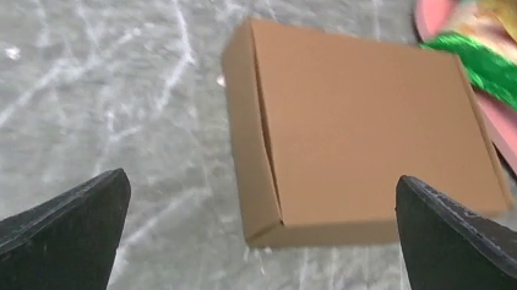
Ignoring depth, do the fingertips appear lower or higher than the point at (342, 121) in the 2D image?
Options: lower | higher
lower
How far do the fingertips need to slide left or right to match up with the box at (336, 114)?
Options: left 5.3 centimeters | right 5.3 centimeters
right 5.3 centimeters
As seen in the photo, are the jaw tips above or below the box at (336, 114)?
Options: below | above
below
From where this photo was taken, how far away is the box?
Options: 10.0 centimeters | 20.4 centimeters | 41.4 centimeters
41.4 centimeters
